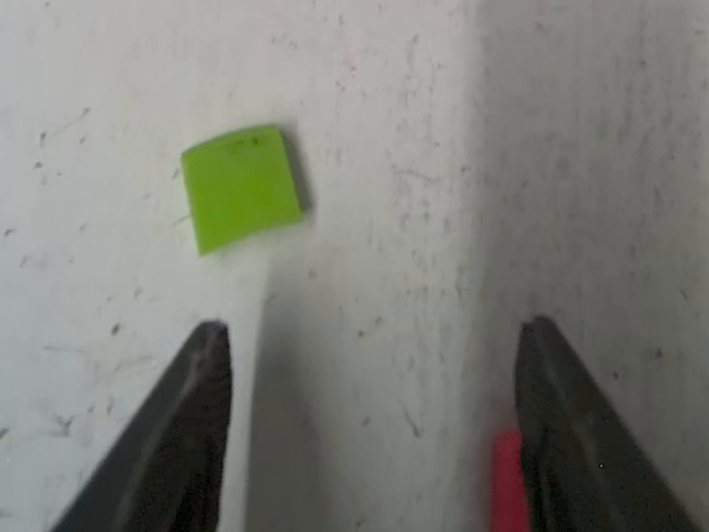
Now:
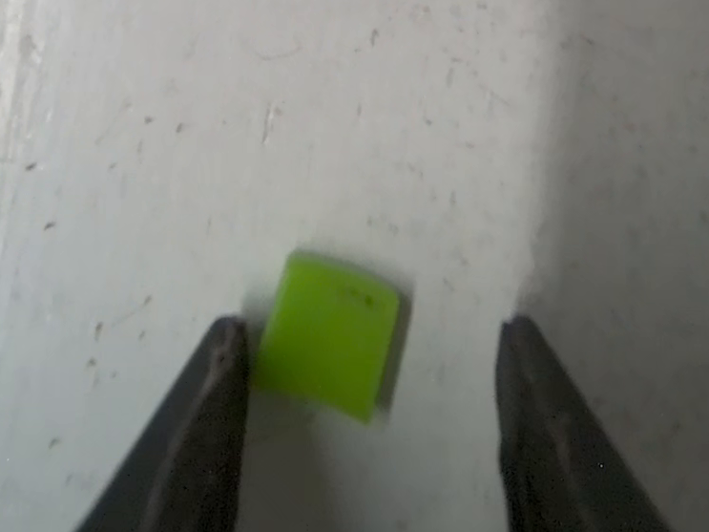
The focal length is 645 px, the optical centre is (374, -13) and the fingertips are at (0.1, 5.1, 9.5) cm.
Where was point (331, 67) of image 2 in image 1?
out of view
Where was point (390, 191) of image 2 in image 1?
[289, 15]
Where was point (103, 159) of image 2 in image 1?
out of view
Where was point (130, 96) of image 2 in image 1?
out of view
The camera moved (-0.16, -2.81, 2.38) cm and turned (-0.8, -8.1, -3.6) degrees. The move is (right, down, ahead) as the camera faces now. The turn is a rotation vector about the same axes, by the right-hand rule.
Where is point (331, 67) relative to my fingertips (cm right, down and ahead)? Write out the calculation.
Same point in image 1: out of view, so can't triangulate
Depth ≈ 10.7 cm
Right of the camera = (x - centre x) * depth / focal length = (331 - 374) * 10.7 / 645 = -0.7 cm
Down from the camera = (y - centre y) * depth / focal length = (67 - (-13)) * 10.7 / 645 = 1.3 cm
Offset = (right, down, depth) - fingertips = (-0.7, 1.3, 10.7) - (0.1, 5.1, 9.5) = (-0.8, -3.8, 1.2) cm
Is that point where the fingertips would close? no
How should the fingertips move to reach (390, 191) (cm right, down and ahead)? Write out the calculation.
Same point in image 1: (289, 15)
Lens distortion: small
Corrected for the turn = (289, 15) rotated by (0.8, 8.1, 3.6) degrees = (379, 3)
Parallax in y = 3 - 191 = -188 px
Pixels from centre = 3 - (-13) = 16 px
Depth = (focal length * move down - pixels from centre * move ahead) / parallax = (645 * (-2.81) - 16 * 2.38) / (-188) = (-1812.45 - 38.08) / (-188) = -1850.53 / (-188) = 9.8 cm
Right of the camera ≈ 0.3 cm
Down from the camera ≈ 2.9 cm
Offset = (right, down, depth) - fingertips = (0.3, 2.9, 9.8) - (0.1, 5.1, 9.5) = (0.2, -2.2, 0.3) cm
Is that point where the fingertips would close? maybe
